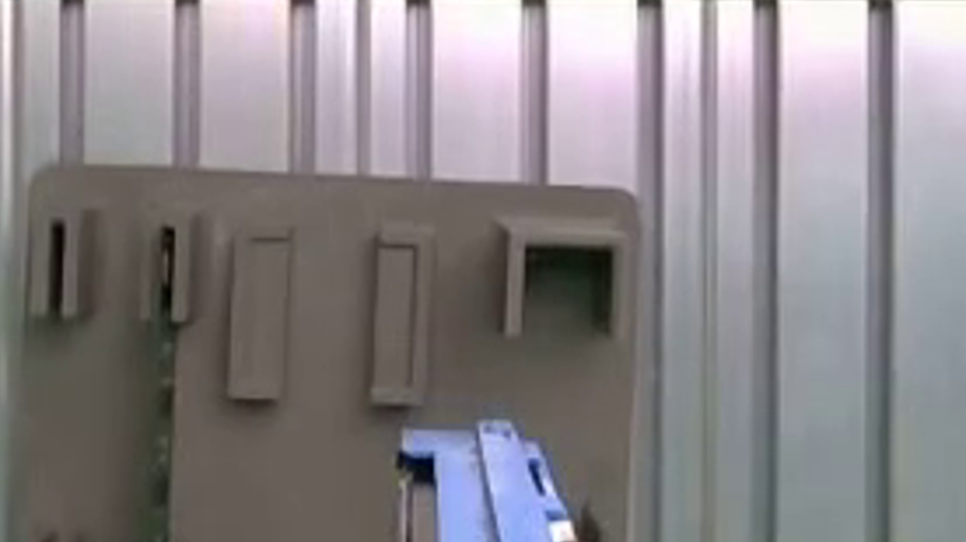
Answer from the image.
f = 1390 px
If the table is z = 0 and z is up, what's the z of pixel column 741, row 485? 0 centimeters.
